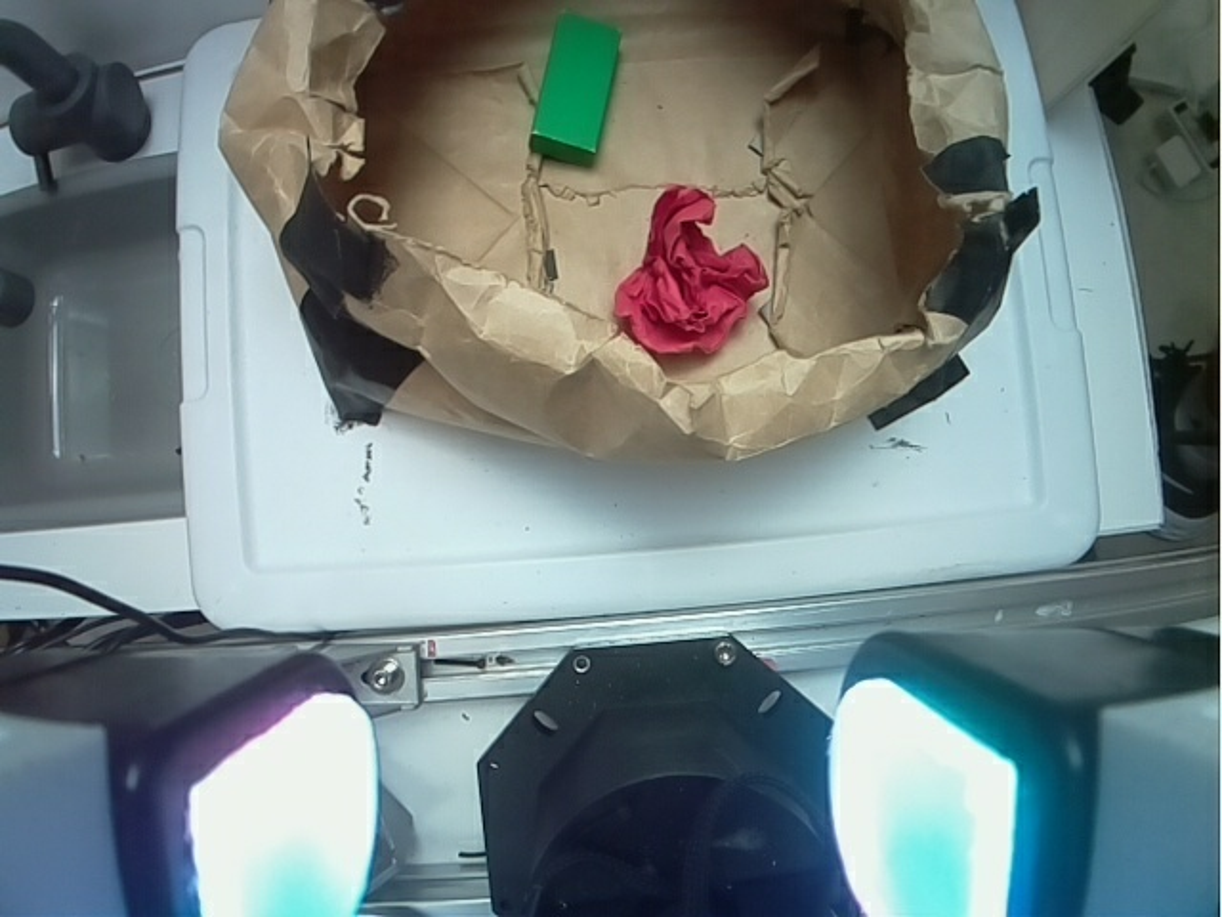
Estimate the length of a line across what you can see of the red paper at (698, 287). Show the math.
Real size: about 4.9 cm
Edges: (645, 251), (743, 318)
Size in pixels = sqrt((743 - 645)^2 + (318 - 251)^2) = 119 px
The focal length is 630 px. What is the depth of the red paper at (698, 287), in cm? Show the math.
Depth = focal length * real size / size in pixels = 630 * 4.9 / 119 = 25.9 cm
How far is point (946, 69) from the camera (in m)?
0.181
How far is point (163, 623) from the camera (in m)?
0.279
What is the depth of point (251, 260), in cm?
28.3
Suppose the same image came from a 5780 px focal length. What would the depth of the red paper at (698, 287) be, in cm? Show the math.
Depth = focal length * real size / size in pixels = 5780 * 4.9 / 119 = 238.0 cm
